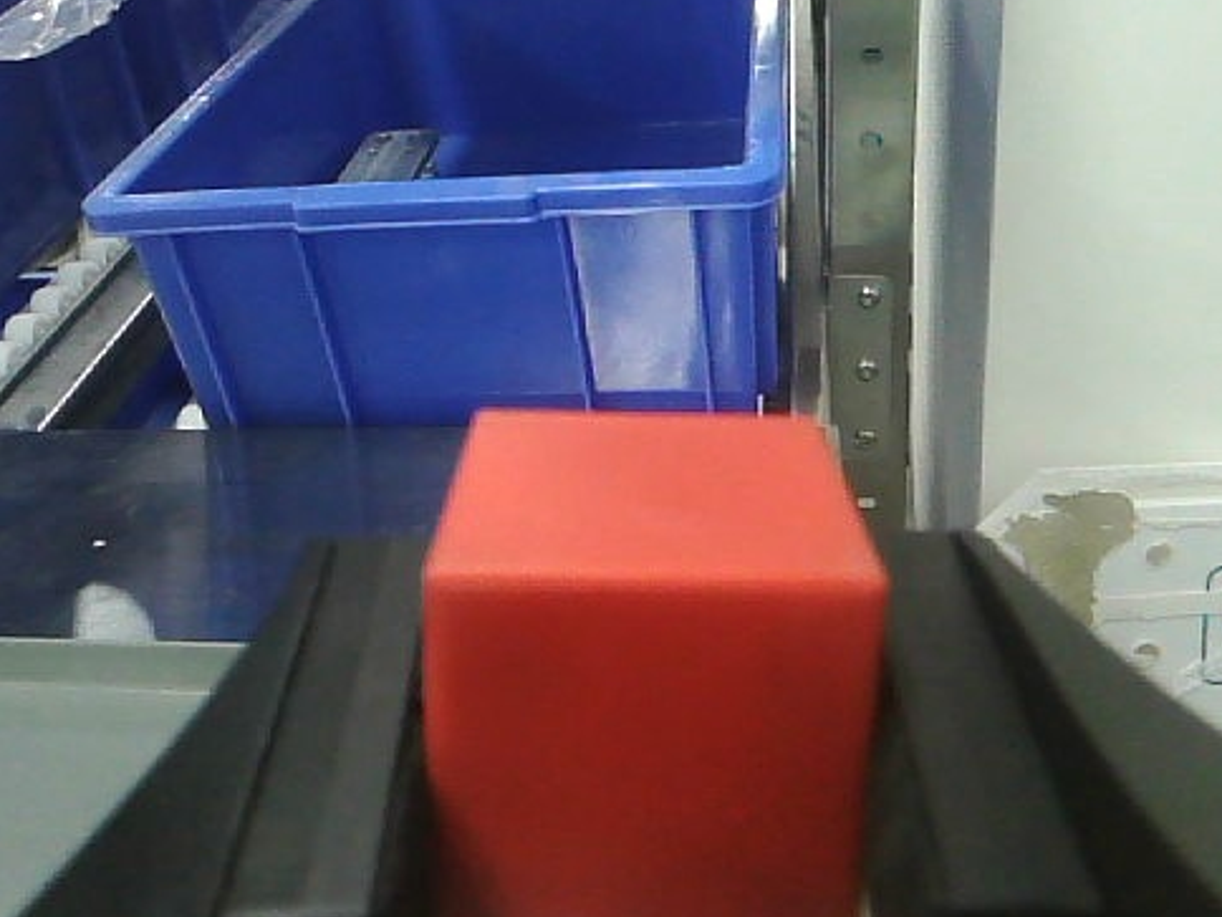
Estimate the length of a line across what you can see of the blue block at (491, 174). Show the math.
True size ≈ 34.6 cm
Endpoints: (91, 195), (787, 160)
Apparent size = √((787 - 91)² + (195 - 160)²) = 697 px
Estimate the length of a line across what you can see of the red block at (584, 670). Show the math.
True size ≈ 3.1 cm
Endpoints: (425, 670), (877, 670)
Apparent size = 877 - 425 = 452 px
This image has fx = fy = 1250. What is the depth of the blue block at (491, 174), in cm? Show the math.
Distance = focal length · true size / apparent size = 1250 · 34.6 / 697 = 62.1 cm
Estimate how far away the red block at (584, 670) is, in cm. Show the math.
Distance = focal length · true size / apparent size = 1250 · 3.1 / 452 = 8.6 cm
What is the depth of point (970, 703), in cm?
8.5
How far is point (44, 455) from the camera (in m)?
0.665
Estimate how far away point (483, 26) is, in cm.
100.9
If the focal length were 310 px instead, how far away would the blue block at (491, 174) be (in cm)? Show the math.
Distance = focal length · true size / apparent size = 310 · 34.6 / 697 = 15.4 cm
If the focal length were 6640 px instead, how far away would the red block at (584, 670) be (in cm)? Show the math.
Distance = focal length · true size / apparent size = 6640 · 3.1 / 452 = 45.5 cm
